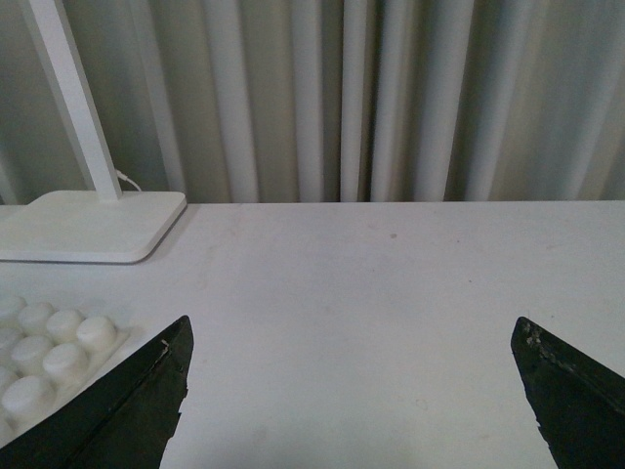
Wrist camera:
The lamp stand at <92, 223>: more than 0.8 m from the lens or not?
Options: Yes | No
No
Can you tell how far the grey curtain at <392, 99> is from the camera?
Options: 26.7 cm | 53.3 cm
53.3 cm
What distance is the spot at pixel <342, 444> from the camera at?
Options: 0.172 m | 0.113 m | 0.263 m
0.263 m
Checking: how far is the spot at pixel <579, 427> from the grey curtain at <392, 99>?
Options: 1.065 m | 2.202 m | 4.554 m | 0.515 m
0.515 m
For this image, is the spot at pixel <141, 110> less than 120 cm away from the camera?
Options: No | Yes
Yes
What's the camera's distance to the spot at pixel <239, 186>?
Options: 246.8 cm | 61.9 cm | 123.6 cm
61.9 cm
